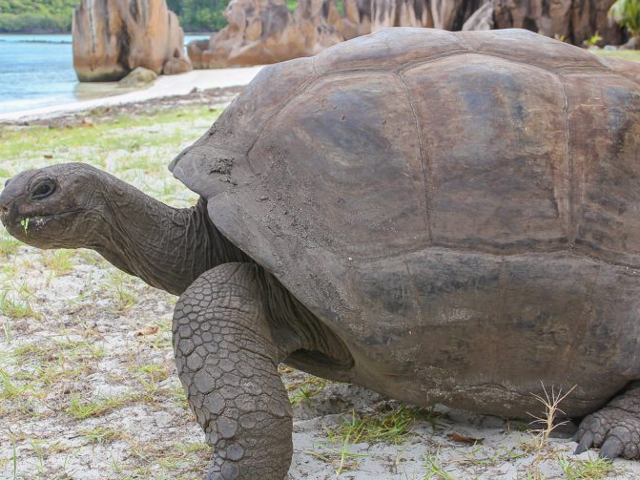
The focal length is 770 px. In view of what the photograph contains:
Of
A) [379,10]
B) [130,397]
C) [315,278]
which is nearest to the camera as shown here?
[315,278]

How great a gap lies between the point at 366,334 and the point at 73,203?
1.11 meters

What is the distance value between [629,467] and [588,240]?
70cm

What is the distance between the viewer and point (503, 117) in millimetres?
2519

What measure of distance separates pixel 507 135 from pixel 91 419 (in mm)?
1769

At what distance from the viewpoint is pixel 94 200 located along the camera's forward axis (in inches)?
104

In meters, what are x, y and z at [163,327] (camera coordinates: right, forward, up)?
(-0.75, 3.65, -0.42)

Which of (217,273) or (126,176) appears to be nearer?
(217,273)

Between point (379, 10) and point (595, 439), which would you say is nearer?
point (595, 439)

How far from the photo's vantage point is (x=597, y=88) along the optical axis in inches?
105

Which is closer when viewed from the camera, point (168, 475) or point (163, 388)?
point (168, 475)

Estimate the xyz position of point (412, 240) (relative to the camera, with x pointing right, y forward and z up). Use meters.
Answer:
(0.28, 2.39, 0.00)

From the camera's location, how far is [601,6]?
95.6 feet

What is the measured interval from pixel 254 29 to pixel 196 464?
3132 cm

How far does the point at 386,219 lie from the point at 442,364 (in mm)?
490

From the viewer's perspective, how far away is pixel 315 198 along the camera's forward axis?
8.10 ft

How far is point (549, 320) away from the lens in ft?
7.98

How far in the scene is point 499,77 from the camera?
2.60 m

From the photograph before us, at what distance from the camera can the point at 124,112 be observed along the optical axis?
13.8m

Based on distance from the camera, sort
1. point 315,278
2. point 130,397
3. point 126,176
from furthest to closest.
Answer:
point 126,176 > point 130,397 > point 315,278

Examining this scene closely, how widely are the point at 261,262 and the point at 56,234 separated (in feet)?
2.60

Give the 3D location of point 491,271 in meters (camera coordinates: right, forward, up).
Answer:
(0.52, 2.37, -0.10)

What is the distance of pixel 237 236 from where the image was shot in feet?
7.90
